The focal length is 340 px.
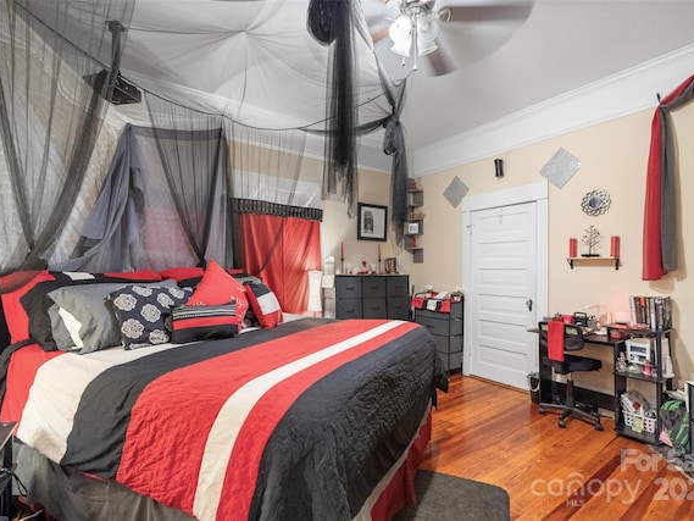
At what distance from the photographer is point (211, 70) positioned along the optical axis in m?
2.01

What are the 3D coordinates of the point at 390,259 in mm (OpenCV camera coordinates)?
(604, -17, 4676)

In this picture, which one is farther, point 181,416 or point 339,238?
point 339,238

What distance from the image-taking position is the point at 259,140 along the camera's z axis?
2700mm

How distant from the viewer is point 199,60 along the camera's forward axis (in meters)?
1.91

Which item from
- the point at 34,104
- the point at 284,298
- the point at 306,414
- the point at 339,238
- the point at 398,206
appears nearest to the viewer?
the point at 306,414

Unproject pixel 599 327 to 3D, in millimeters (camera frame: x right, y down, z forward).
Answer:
(2152, 571, 2875)

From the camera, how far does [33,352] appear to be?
1779 millimetres

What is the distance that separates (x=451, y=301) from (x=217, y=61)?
324 centimetres

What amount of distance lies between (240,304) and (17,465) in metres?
1.29

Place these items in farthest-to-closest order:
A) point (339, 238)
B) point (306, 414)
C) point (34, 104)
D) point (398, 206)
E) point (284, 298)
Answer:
point (339, 238) → point (284, 298) → point (398, 206) → point (34, 104) → point (306, 414)

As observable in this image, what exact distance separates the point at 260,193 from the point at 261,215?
20 cm

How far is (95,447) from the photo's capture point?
1.34m

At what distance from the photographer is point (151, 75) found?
6.67 ft

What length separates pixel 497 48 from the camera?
216 centimetres

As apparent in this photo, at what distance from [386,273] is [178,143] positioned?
8.90ft

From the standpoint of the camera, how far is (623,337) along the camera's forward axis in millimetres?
2689

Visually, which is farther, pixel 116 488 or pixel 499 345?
pixel 499 345

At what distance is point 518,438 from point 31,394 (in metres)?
2.95

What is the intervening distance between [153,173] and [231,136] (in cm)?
65

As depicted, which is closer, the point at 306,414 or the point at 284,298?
the point at 306,414

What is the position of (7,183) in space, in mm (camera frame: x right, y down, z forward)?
(-1280, -291, 1340)

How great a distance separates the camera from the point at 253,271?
9.90 ft
